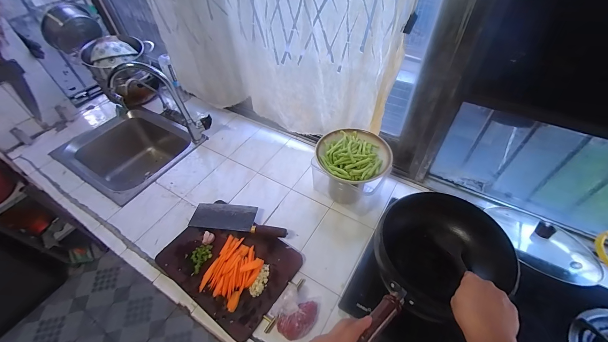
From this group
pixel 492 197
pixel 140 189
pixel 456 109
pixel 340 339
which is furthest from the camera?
pixel 140 189

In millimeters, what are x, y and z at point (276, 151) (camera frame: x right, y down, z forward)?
(-107, -77, 1037)

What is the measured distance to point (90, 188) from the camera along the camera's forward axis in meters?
0.912

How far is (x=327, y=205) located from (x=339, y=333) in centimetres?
48.4

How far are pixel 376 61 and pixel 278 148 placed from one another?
19.16 inches

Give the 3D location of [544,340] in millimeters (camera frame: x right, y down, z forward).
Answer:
(485, 343, 536)

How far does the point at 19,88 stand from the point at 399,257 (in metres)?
1.458

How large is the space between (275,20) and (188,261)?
2.308 ft

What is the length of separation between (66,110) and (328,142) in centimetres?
113.6

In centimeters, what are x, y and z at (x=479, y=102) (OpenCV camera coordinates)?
(41.5, -16.1, 62.6)

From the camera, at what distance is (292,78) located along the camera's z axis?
83.7 centimetres

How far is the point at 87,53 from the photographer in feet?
3.662

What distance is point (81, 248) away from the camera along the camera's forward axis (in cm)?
138.5

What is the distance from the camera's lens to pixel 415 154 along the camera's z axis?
0.834m

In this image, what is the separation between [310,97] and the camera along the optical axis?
882 mm

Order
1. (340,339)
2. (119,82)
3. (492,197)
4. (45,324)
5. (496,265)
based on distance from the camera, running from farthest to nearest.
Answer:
(45,324) → (119,82) → (492,197) → (496,265) → (340,339)

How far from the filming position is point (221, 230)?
0.776 metres

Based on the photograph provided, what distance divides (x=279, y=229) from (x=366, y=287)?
10.82 inches

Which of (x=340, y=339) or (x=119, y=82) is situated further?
(x=119, y=82)

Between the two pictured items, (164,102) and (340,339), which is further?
(164,102)

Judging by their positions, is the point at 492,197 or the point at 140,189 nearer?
the point at 492,197

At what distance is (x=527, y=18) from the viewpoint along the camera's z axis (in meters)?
0.498

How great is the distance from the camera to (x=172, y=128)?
1370 millimetres
